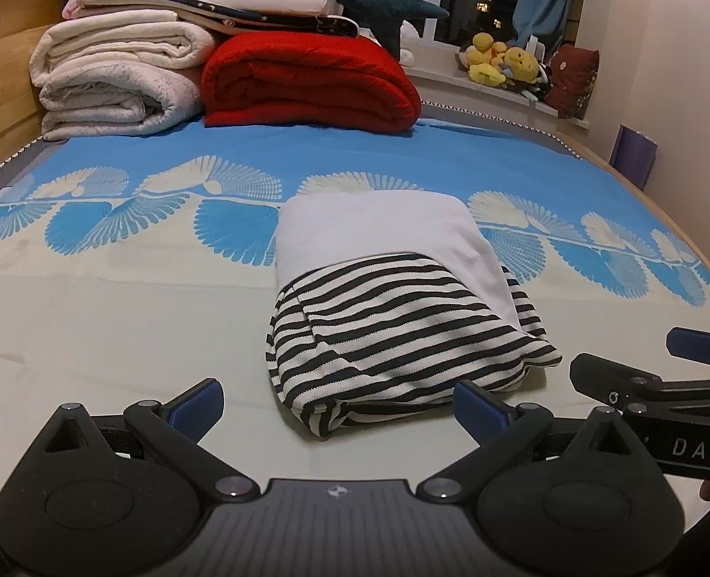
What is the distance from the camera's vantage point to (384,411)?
274 millimetres

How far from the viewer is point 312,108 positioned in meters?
0.83

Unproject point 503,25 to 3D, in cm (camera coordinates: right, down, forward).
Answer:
(91.4, -159.5, 157.3)

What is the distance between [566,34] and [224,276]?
230.0cm

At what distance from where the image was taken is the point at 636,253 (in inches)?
24.87

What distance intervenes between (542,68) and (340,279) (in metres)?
1.65

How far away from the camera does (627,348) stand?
39.5 centimetres

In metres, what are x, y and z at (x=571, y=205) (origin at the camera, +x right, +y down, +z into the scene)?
(0.544, -0.211, 0.752)

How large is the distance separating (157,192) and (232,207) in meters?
0.16

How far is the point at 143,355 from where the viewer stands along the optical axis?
299mm

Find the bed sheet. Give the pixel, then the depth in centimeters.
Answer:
(112, 312), 33.0 centimeters

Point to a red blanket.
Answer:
(313, 84)

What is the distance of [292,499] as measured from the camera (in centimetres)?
5.5

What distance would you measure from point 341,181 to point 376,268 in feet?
1.20

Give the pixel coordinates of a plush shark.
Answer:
[378, 8]

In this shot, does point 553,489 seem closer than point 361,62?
Yes

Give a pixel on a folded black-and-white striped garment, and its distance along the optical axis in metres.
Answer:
[398,340], 0.276 metres

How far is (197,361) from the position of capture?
30.6 cm

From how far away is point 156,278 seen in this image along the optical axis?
0.38 metres

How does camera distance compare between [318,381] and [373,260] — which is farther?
[373,260]

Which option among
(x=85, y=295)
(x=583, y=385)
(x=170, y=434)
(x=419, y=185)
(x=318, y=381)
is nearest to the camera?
(x=170, y=434)

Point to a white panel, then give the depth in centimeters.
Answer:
(378, 227), 36.1 centimeters
